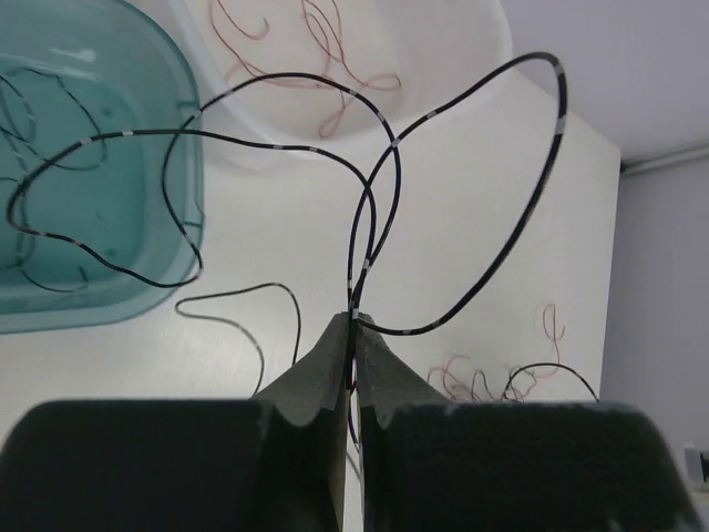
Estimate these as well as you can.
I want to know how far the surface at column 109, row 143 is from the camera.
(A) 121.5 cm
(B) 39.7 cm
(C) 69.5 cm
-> (B)
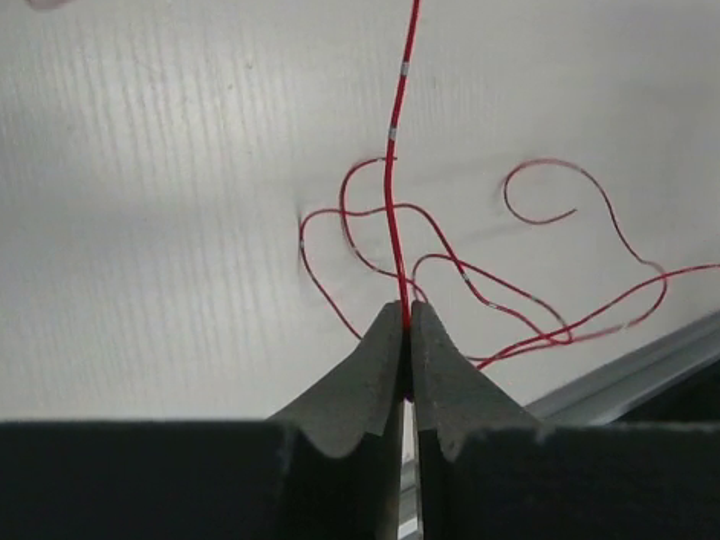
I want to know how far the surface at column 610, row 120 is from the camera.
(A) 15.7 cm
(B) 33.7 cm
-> (B)
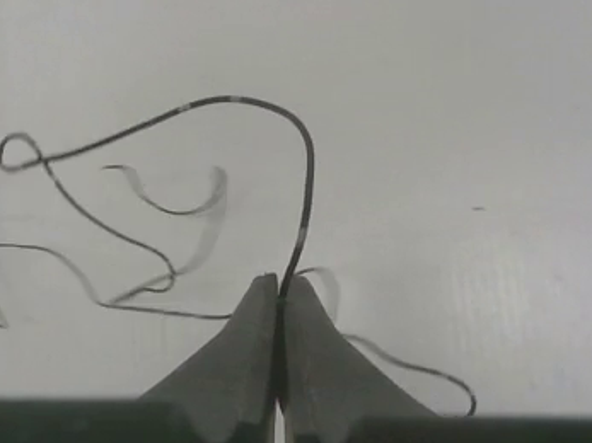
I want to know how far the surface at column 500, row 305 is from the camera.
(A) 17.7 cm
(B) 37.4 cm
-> (B)
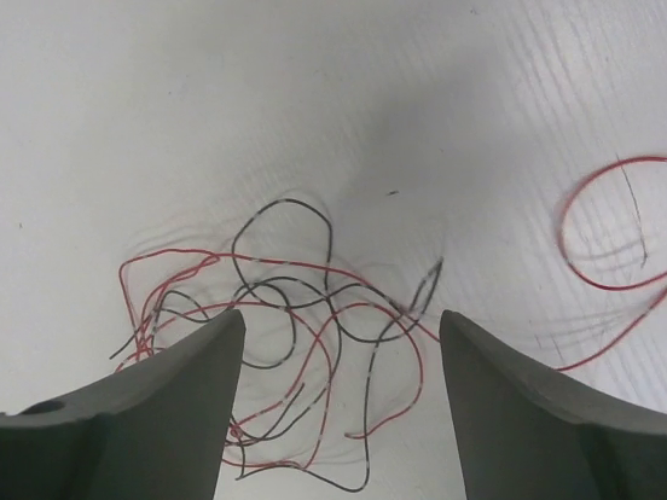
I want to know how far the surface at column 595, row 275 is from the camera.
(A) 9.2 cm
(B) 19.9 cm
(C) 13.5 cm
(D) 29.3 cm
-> (B)
